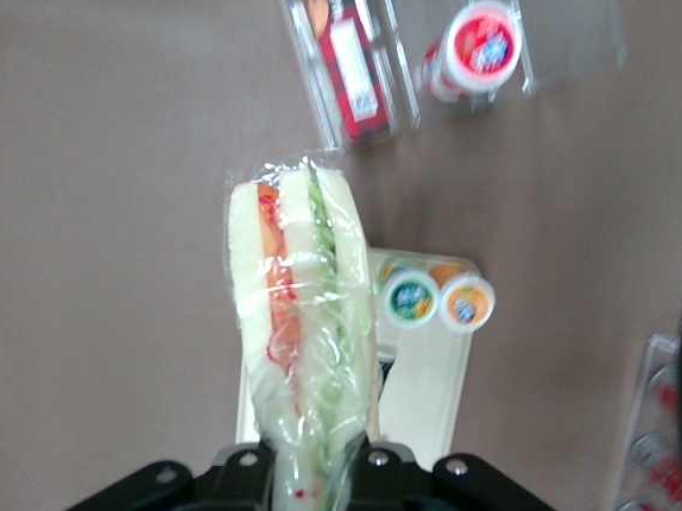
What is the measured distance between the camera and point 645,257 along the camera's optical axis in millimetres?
535

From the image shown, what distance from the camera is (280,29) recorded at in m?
0.47

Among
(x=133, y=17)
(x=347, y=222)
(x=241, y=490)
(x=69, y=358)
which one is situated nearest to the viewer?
(x=241, y=490)

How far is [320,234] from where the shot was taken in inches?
6.29

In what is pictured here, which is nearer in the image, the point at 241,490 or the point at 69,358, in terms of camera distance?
the point at 241,490

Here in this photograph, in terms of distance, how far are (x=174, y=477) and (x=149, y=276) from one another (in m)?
0.46

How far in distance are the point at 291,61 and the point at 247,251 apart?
380 millimetres

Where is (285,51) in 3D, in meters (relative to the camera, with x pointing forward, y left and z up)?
(0.478, 0.057, 0.212)

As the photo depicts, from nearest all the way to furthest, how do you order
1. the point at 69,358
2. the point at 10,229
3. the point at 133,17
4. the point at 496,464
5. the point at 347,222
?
the point at 347,222, the point at 133,17, the point at 10,229, the point at 69,358, the point at 496,464

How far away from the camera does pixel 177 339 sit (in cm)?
54.2

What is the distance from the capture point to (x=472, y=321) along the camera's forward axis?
0.46 m

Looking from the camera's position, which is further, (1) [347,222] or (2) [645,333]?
(2) [645,333]

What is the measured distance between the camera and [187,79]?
1.580 ft

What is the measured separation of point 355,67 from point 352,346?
300 millimetres

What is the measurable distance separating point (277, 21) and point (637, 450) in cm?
68.9

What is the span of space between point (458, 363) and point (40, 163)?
523mm

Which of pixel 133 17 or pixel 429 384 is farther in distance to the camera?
pixel 429 384

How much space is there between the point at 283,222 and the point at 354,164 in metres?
0.35

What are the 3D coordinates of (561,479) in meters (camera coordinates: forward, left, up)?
(0.597, -0.295, -0.300)

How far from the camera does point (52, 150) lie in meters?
0.49

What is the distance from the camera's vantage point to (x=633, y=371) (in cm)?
56.6

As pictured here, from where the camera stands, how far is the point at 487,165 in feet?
1.66

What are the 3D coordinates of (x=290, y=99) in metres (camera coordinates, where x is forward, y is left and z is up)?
(0.488, 0.053, 0.166)
